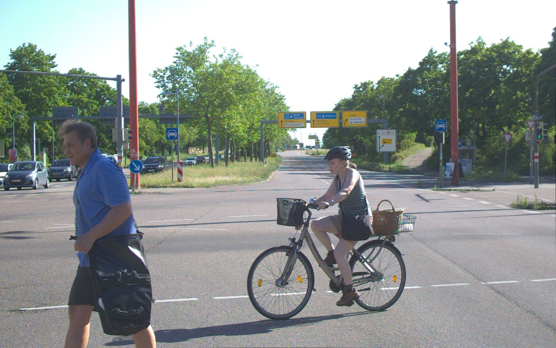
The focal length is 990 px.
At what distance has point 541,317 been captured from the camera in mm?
10008

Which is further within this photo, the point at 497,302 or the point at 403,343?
the point at 497,302

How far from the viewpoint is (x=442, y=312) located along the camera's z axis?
10152mm

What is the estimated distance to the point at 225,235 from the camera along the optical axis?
19.5m

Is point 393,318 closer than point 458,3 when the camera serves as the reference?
Yes

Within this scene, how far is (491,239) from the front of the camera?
61.8ft

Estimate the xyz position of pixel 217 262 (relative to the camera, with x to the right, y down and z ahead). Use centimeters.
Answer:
(-86, 134, 1467)

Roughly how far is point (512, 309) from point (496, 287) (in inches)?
68.9

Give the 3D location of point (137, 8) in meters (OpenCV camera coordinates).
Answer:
(-6.71, -7.76, 47.86)

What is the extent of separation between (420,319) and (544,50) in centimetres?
6616

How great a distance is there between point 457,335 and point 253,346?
75.1 inches

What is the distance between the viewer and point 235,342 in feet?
27.9

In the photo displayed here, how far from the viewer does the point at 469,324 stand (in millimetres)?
9374

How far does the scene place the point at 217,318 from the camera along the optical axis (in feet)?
32.2

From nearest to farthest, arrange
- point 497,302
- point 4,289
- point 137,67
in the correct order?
point 497,302, point 4,289, point 137,67

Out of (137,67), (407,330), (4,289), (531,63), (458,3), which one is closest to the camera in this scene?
(407,330)

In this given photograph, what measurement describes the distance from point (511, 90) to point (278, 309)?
220 ft

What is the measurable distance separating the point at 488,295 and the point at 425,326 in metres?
2.25

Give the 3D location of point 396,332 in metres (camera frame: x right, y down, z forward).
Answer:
(1.10, 1.46, 9.04)

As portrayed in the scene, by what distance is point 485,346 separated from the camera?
27.3ft

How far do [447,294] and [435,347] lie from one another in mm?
3292

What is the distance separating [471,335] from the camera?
885 cm

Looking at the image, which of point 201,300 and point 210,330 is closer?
point 210,330
